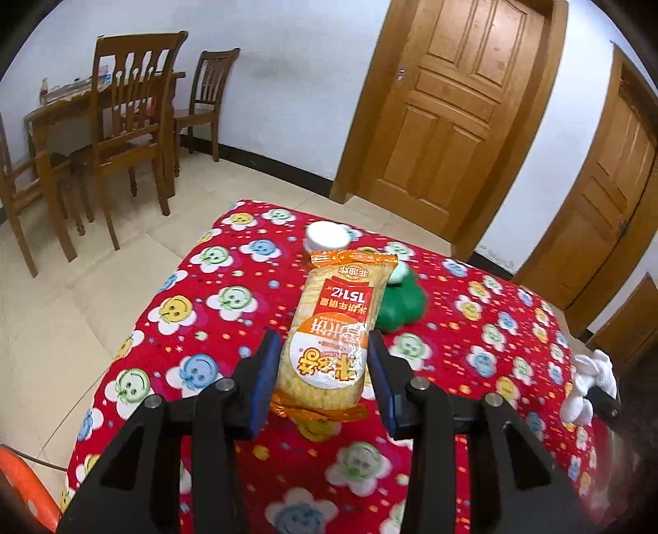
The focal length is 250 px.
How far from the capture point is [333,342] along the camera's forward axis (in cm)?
10.8

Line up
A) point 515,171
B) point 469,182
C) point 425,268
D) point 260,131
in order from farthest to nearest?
1. point 260,131
2. point 469,182
3. point 515,171
4. point 425,268

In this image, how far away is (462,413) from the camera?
0.07 meters

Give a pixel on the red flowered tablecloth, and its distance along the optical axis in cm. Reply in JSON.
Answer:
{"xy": [197, 312], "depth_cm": 18.2}

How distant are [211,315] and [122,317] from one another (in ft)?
2.68

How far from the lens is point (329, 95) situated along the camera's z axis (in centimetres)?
122.0

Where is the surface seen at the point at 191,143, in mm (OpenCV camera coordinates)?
(-1129, -1078, 1699)

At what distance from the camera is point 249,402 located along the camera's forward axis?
0.07m

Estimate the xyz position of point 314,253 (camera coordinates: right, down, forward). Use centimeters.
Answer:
(-0.7, -1.1, 14.6)

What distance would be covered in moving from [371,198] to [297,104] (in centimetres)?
81.5

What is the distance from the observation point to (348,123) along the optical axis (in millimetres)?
1289

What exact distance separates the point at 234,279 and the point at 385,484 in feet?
0.67

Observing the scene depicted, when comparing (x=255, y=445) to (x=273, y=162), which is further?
(x=273, y=162)

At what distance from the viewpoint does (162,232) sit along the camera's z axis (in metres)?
1.03

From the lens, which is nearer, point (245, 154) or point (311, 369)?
point (311, 369)

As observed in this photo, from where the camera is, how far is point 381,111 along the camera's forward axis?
4.364ft

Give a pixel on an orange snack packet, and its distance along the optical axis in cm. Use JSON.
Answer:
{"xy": [335, 329], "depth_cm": 11.2}

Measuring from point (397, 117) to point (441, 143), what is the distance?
0.31 m

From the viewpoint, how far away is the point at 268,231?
283 millimetres
